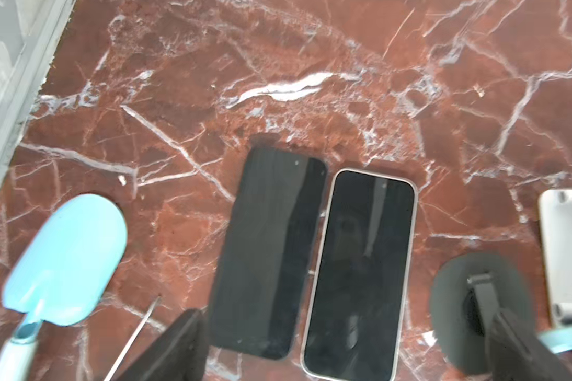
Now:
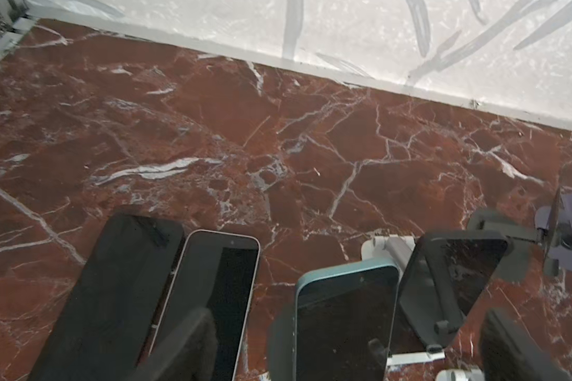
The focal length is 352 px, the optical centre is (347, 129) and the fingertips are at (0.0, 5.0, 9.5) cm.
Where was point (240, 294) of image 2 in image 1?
[399, 245]
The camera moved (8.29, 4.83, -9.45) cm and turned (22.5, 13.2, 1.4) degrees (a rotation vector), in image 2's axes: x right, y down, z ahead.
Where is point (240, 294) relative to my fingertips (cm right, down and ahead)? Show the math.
In image 1: (399, 245)
Lens distortion: small
With the camera's turn undone = (399, 245) rotated by (-22.5, -13.2, -1.4) degrees = (325, 430)
Parallax in y = 430 − 294 = 136 px
Pixels from centre = 430 − 129 = 301 px
Depth = (focal length × move down − pixels from centre × move ahead) ÷ parallax = (352 × 4.83 − 301 × (-9.45)) ÷ 136 = (1700.16 − (-2844.45)) ÷ 136 = 4544.61 ÷ 136 = 33.4 cm
Right of the camera ≈ -10.1 cm
Down from the camera ≈ 14.7 cm
From the fingertips = (right, down, depth) − fingertips = (-10.1, 14.7, 33.4) − (0.0, 5.0, 9.5) = (-10.1, 9.7, 23.9) cm
Between the fingers? no
